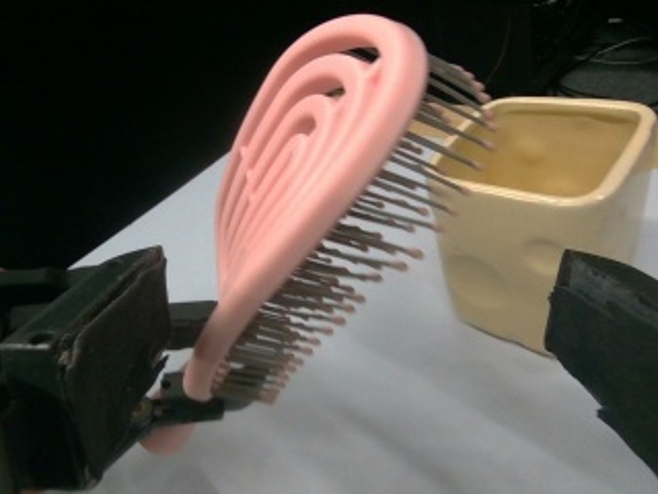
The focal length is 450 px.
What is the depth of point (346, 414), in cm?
25.6
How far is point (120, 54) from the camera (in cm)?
103.0
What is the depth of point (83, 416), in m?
0.064
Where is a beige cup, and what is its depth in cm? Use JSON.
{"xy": [587, 204], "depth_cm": 17.0}
